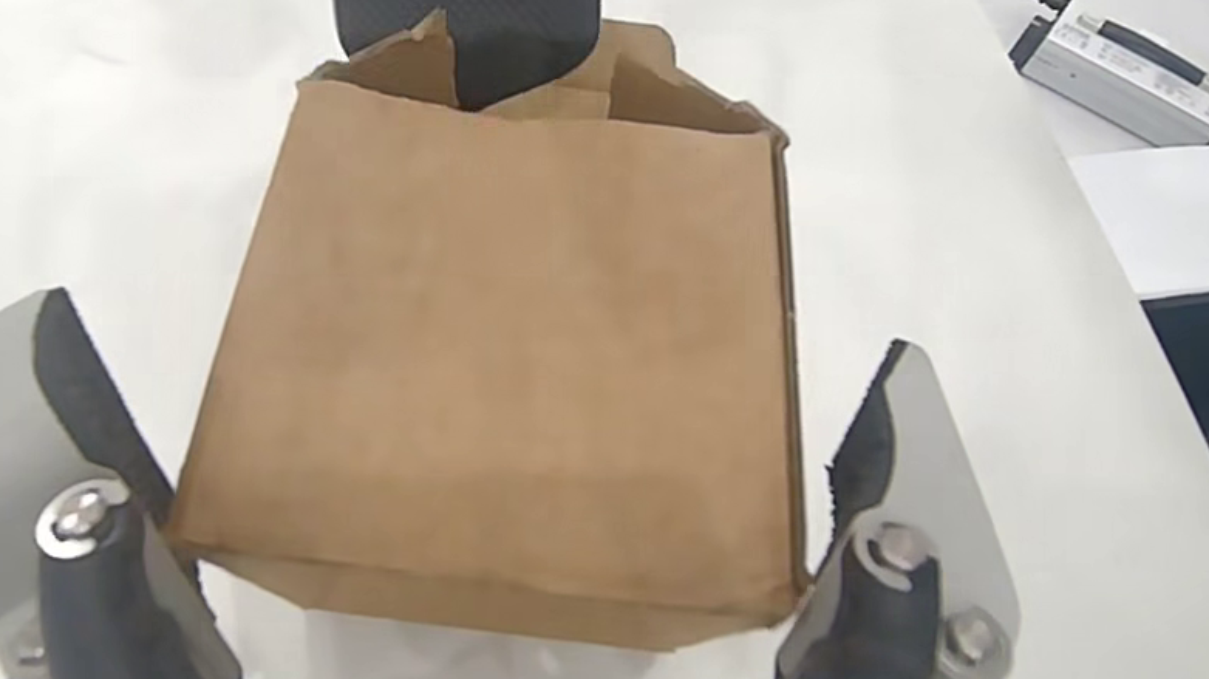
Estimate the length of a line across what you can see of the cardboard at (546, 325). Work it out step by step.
Actual span ≈ 8.5 cm
Opposite edges: (236, 288), (792, 355)
Span in pixels = √((792 - 236)² + (355 - 288)²) = 560 px
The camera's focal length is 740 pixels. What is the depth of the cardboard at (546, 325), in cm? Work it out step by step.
Distance = focal length · actual span / span in pixels = 740 · 8.5 / 560 = 11.2 cm
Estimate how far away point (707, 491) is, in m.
0.10
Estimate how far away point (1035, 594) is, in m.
0.17
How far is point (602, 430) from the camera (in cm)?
10.4
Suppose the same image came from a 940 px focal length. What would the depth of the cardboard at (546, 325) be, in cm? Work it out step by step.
Distance = focal length · actual span / span in pixels = 940 · 8.5 / 560 = 14.3 cm
